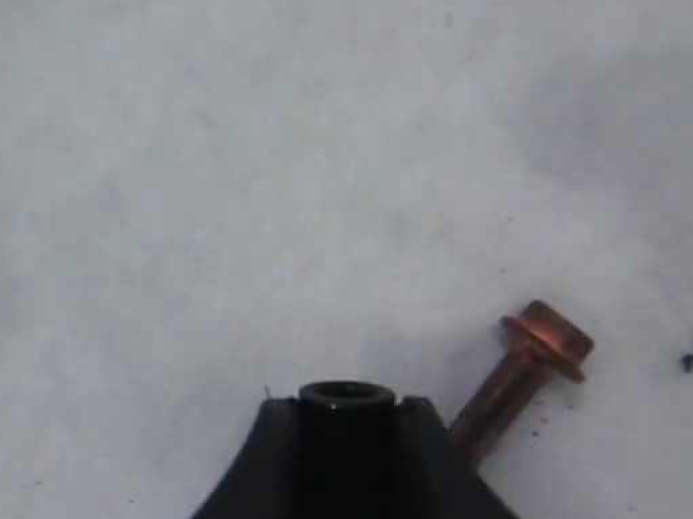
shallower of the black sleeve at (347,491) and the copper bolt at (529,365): The black sleeve.
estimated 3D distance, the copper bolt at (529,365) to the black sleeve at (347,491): 6.4 centimetres.
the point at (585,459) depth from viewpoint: 16.1 centimetres.
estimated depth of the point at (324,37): 15.4 centimetres.
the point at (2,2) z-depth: 15.6 centimetres.
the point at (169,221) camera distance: 16.0 centimetres.
